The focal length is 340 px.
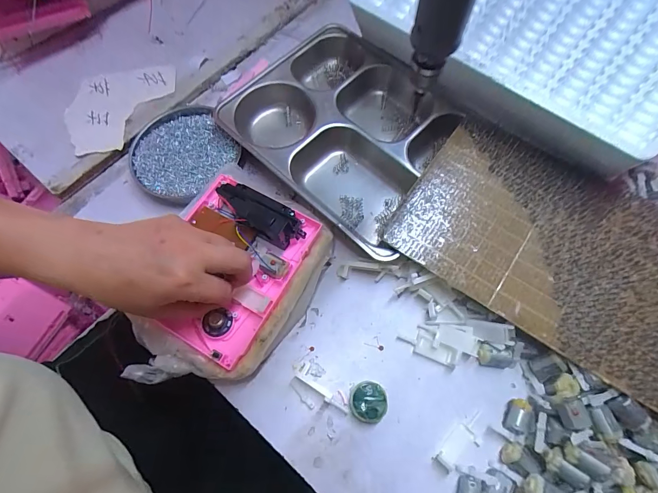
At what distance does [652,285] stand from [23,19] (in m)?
0.84

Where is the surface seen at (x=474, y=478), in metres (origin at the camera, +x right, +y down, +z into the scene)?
(0.121, 0.193, 0.285)

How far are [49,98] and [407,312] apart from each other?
22.55 inches

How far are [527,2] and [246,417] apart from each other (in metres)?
0.49

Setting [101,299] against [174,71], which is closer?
[101,299]

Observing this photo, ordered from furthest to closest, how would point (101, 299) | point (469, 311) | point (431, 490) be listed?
1. point (469, 311)
2. point (431, 490)
3. point (101, 299)

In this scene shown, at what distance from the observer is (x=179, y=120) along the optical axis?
44.0 cm

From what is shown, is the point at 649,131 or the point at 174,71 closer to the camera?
the point at 649,131

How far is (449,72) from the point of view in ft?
1.20

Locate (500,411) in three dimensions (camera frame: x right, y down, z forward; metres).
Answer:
(0.158, 0.152, 0.314)

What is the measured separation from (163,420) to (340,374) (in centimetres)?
20.8

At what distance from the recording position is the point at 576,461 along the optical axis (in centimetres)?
25.8

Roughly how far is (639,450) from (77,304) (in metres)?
0.87

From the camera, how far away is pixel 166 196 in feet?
1.31

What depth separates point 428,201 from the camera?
0.35 metres

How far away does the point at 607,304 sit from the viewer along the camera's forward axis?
1.004ft

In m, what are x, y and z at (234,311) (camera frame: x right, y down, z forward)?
(-0.089, 0.061, 0.324)

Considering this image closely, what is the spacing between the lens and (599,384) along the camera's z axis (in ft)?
0.96

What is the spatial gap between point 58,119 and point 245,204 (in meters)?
0.33

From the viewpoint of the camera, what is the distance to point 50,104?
484 millimetres

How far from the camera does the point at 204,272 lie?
0.886ft

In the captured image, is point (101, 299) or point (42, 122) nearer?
point (101, 299)

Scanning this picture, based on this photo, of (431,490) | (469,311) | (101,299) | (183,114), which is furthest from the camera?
(183,114)
